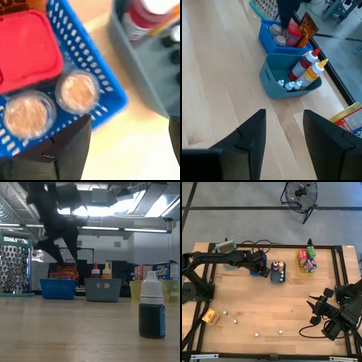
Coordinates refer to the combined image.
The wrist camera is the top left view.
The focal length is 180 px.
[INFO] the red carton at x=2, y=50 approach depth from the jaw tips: 2 centimeters.
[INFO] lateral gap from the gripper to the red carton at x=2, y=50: Left: 8 centimeters.
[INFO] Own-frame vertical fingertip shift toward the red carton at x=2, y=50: Up.
